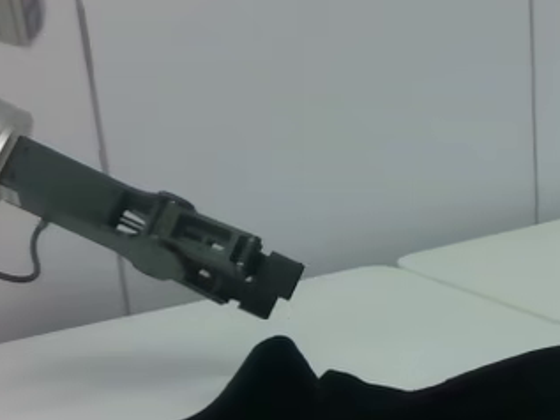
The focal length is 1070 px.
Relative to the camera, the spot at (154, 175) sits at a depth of 86.7 cm.
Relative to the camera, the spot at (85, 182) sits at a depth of 56.0 cm.
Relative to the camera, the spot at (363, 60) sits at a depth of 91.3 cm.
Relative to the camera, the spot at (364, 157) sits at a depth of 92.9 cm.
